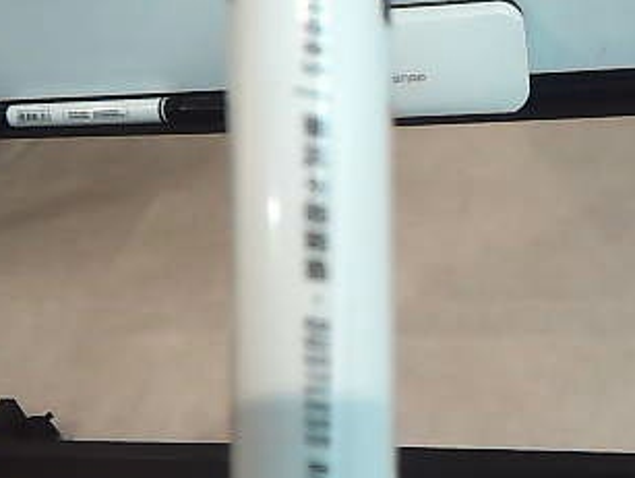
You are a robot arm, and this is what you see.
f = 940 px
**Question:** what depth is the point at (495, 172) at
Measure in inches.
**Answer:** Roughly 64.4 in.

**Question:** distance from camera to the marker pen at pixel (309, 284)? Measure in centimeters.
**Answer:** Approximately 7.5 cm.

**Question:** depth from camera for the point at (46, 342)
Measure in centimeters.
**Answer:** 157.2 cm or so.

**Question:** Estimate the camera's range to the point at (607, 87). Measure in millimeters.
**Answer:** The depth is 489 mm.

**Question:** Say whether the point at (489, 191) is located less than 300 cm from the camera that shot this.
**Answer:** Yes.

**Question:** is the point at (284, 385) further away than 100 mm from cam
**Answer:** No.

